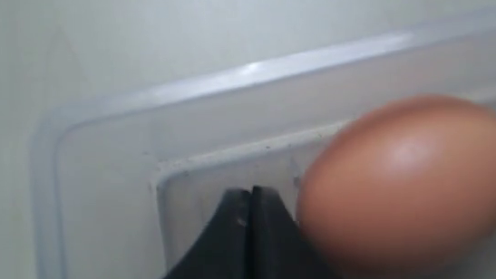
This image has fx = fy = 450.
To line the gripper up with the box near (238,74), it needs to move 0.005 meters left.
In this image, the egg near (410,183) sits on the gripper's right.
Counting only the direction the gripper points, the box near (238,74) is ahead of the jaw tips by 0.052 meters.
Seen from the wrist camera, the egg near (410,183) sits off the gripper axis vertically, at 0.019 meters up.
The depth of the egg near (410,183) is 0.102 meters.
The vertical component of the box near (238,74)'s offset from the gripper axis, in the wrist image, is 0.024 meters up.
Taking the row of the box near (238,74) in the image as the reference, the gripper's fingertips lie below it.
